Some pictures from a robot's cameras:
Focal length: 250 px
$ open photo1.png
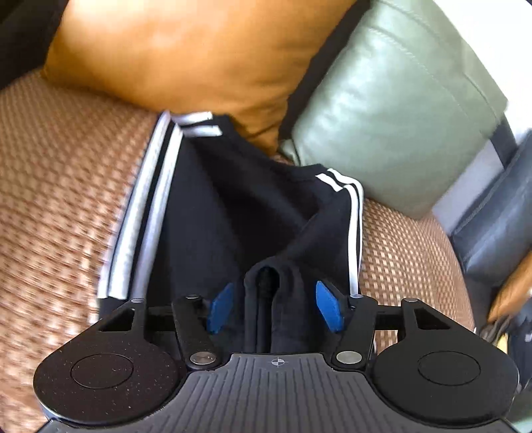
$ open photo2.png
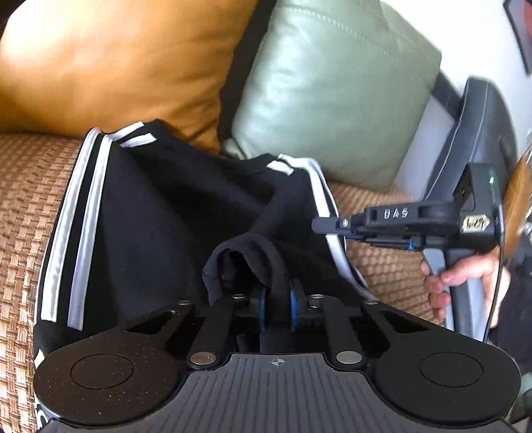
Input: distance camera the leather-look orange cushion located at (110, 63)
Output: Around 19.7 cm.
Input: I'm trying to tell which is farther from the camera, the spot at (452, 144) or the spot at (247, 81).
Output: The spot at (452, 144).
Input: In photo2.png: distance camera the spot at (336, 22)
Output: Around 27.7 cm.
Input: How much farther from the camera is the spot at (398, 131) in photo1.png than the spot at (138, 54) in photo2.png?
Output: 15.3 cm.
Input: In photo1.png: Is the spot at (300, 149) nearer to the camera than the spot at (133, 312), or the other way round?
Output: The spot at (133, 312).
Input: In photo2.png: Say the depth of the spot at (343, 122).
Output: Around 37.7 cm.
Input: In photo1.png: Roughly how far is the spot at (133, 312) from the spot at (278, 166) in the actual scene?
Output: Around 27.2 cm.
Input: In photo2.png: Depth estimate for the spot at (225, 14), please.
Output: Around 22.8 cm.
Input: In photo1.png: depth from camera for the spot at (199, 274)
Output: Around 18.4 cm.
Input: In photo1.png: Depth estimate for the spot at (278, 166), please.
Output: Around 32.1 cm.
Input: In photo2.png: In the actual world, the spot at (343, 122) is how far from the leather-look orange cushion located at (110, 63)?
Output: Around 35.7 cm.
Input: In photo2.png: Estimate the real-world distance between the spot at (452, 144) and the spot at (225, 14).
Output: Around 78.6 cm.
